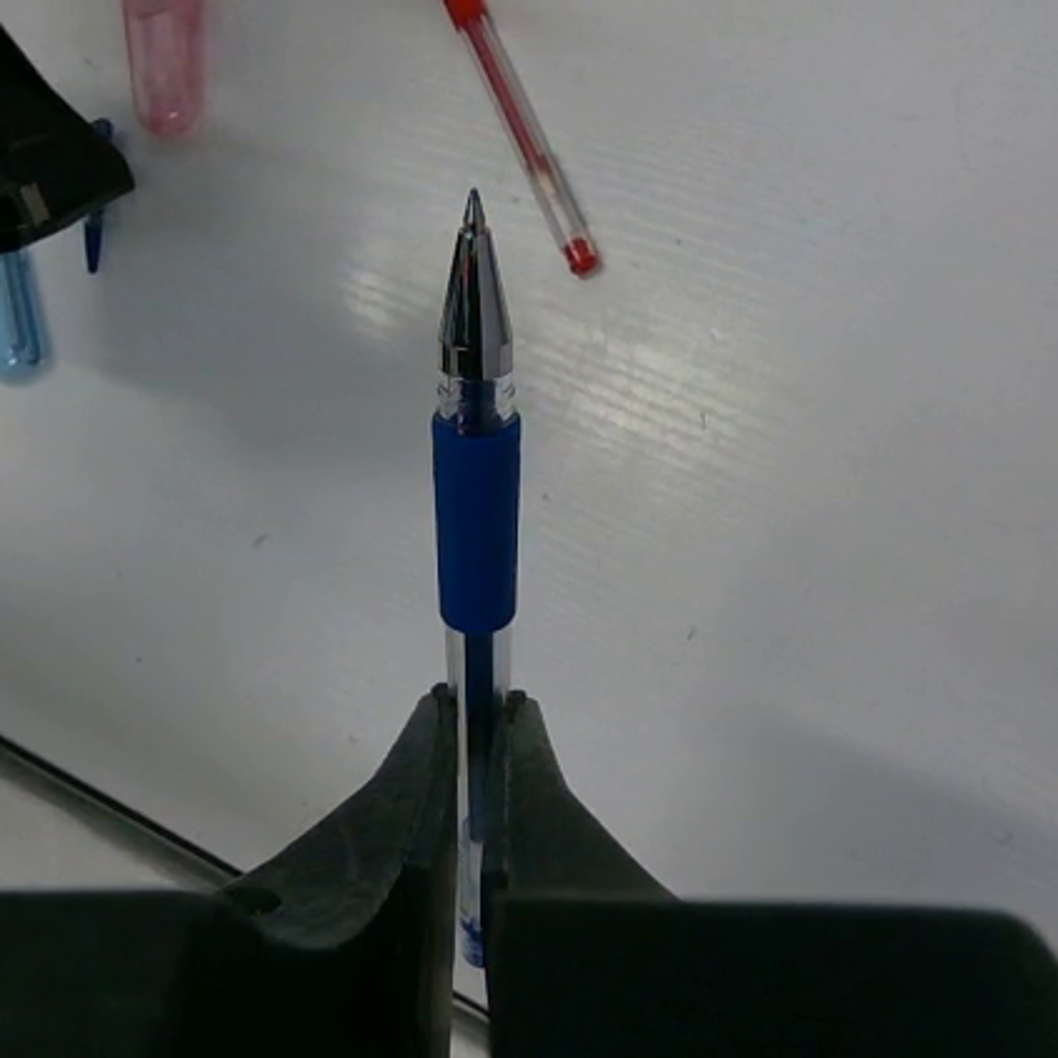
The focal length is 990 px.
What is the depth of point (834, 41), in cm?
26.4
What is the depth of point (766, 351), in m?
0.274
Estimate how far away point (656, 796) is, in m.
0.291
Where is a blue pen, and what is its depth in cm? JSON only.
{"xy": [478, 423], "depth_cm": 11.3}
